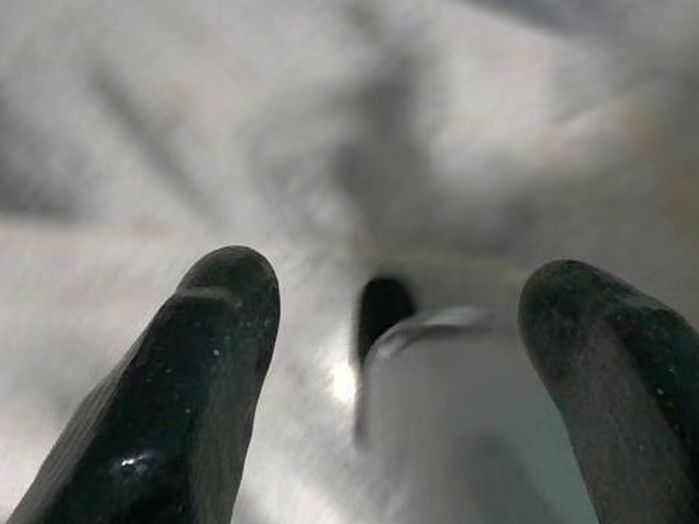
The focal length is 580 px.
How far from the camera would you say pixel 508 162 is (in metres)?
0.630

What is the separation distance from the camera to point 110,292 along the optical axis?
25.00 inches

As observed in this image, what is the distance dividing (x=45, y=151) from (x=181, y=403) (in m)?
0.685

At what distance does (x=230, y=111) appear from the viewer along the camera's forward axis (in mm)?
640

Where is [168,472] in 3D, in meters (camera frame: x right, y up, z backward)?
(-0.017, -0.020, -0.057)

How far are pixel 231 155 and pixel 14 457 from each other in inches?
15.62

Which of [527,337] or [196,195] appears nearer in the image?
[527,337]

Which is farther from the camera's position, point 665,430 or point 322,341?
point 322,341

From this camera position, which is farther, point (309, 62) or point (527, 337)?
point (309, 62)

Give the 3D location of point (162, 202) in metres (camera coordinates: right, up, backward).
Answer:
(-0.205, 0.067, -0.638)

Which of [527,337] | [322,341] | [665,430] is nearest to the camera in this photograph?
[665,430]

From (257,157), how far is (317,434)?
0.306 m

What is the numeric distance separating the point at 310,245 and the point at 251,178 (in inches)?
3.93

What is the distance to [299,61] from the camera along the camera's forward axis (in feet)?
2.099

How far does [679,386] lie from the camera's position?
0.062 metres

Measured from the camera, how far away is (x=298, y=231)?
631 millimetres

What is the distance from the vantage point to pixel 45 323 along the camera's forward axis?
63.7cm

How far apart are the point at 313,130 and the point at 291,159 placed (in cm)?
4.1

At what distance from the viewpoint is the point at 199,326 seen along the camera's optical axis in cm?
7.2

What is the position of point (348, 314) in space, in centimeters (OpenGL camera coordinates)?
(0.0, -5.5, -62.3)

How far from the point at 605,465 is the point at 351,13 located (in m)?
0.644

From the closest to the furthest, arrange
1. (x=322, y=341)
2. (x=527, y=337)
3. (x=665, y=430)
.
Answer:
(x=665, y=430) < (x=527, y=337) < (x=322, y=341)

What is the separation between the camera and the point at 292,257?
0.630m
